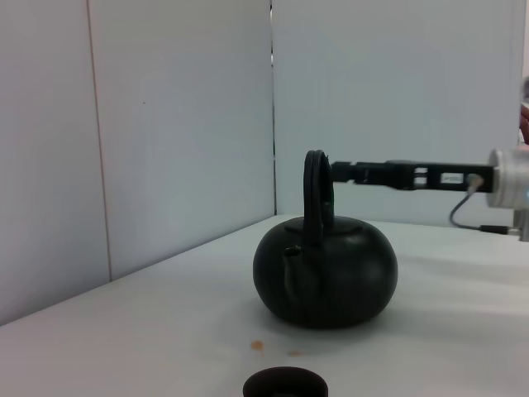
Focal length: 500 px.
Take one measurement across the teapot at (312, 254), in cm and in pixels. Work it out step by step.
Real size ≈ 11.4 cm
Opposite edges: (259, 294), (360, 220)
Apparent size = √((360 - 259)² + (294 - 220)²) = 125 px
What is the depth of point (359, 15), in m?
0.825
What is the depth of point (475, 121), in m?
0.775
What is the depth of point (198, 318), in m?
0.492
